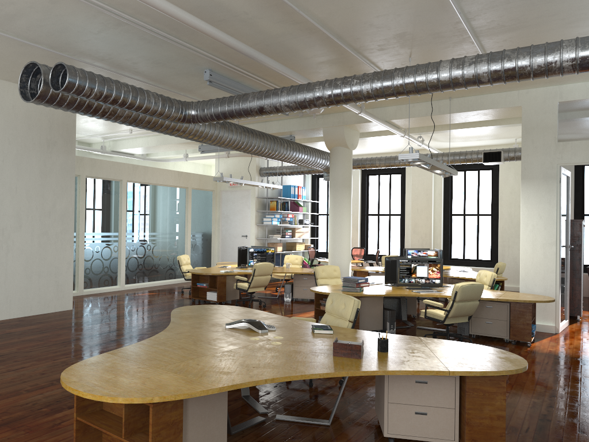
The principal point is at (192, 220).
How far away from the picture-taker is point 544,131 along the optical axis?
30.4ft

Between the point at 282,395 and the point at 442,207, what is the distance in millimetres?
13429

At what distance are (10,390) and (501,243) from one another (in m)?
15.3

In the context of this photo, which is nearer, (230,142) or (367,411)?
(367,411)

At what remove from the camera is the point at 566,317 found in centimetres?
989

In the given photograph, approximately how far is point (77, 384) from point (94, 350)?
4.01 meters

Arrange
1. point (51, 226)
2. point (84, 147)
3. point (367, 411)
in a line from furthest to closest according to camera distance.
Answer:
point (84, 147)
point (51, 226)
point (367, 411)

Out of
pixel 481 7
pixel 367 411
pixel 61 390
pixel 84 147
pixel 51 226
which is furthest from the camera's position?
pixel 84 147

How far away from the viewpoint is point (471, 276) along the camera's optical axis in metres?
11.8

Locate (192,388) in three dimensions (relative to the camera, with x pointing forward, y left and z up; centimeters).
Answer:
(336, 0, -111)

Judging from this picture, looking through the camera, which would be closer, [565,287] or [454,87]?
[454,87]

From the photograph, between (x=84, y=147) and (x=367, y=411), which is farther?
(x=84, y=147)

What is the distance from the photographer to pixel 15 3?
20.0ft

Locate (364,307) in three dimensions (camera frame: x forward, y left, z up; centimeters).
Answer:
(866, -293, -146)

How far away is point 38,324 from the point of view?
9120 mm

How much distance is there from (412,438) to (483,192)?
70.7 ft

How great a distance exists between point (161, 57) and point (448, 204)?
12.6 meters

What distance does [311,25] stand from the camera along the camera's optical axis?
6.63 m

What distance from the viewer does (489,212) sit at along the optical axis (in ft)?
73.6

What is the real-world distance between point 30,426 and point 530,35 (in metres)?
7.72

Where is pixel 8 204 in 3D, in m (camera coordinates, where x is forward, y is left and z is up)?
(9.55, 3.44, 0.32)

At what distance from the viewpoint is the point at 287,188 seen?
17.6m

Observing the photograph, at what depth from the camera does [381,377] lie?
4512 millimetres
